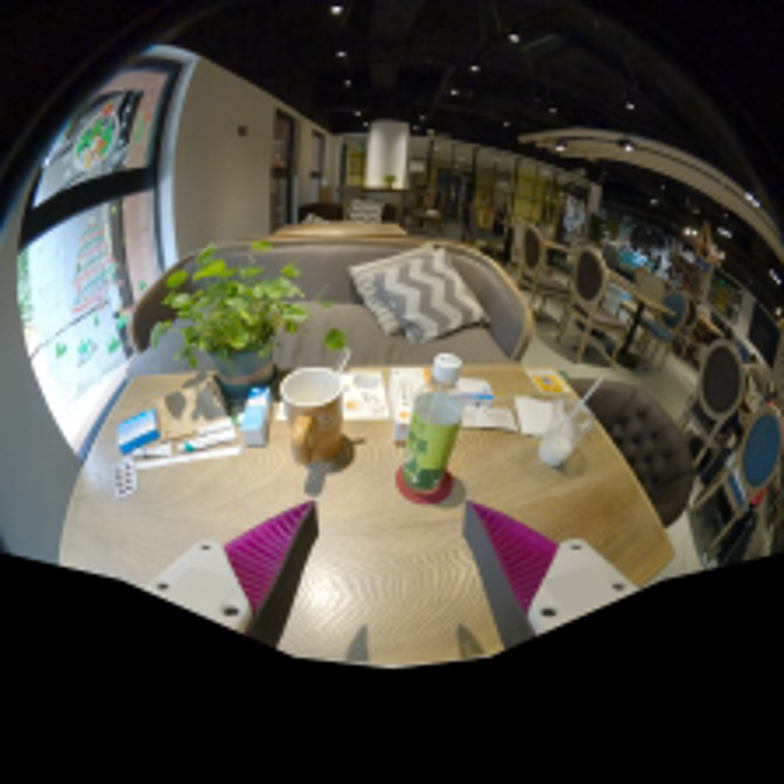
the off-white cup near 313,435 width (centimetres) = 7
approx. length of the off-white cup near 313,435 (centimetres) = 15
